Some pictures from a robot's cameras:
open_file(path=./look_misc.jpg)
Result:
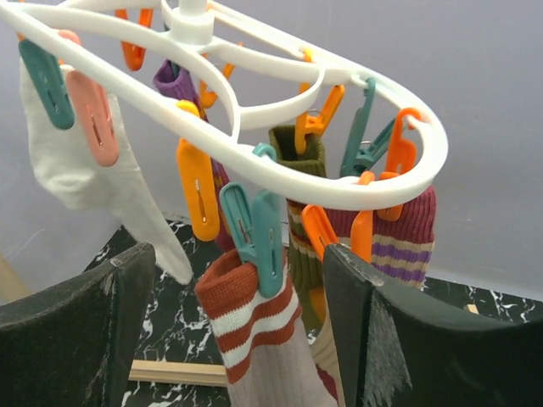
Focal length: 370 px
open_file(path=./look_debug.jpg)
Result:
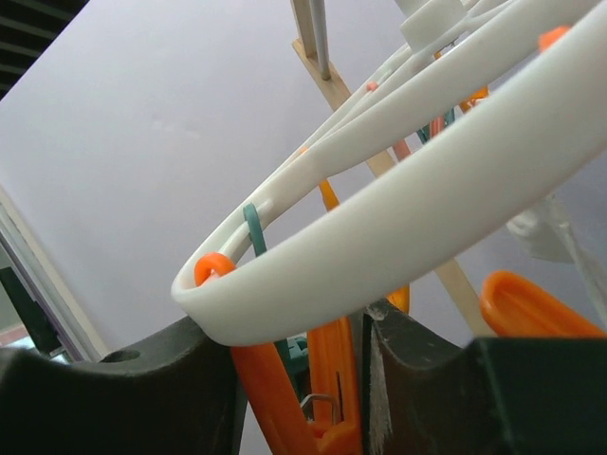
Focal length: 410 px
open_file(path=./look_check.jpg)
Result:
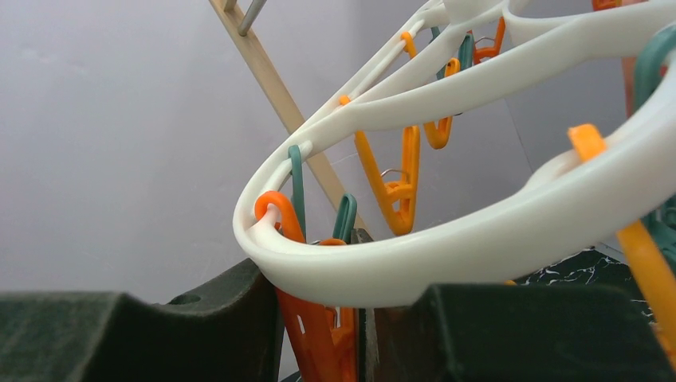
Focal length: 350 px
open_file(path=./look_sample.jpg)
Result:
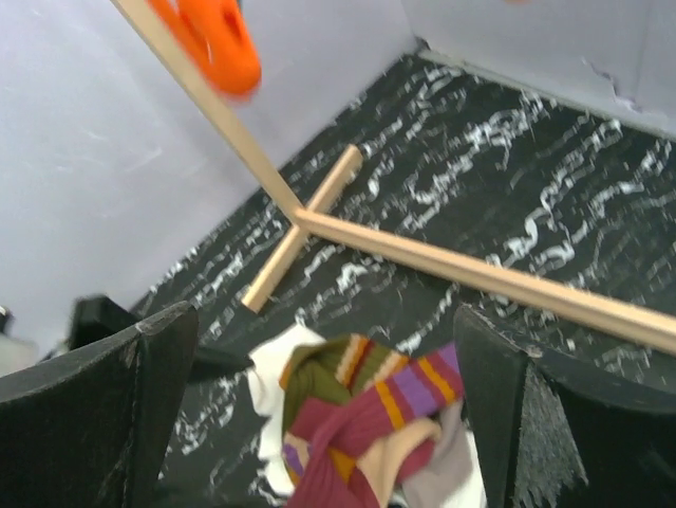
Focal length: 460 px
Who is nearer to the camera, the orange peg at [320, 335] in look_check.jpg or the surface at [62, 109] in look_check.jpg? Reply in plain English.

The orange peg at [320, 335] in look_check.jpg.

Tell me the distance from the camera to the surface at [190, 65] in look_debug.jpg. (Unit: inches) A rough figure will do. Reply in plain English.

Somewhere near 26 in.

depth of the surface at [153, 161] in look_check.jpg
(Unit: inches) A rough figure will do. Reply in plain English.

23 in, roughly.

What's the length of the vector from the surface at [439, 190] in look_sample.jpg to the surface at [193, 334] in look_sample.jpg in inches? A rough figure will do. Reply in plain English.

The distance is about 19 in.

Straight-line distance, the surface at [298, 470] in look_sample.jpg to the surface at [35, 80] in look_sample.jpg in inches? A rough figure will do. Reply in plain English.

The distance is about 20 in.

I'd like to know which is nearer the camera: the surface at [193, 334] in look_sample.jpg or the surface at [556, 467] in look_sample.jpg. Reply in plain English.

The surface at [556, 467] in look_sample.jpg is closer to the camera.

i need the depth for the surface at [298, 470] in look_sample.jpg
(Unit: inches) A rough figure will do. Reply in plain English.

Roughly 16 in.

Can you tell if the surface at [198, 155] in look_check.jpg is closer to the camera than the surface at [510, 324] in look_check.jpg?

no

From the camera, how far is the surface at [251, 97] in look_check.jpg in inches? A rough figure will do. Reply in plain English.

Roughly 23 in from the viewpoint.

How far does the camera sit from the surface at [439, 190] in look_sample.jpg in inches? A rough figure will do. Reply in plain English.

Its depth is about 23 in.

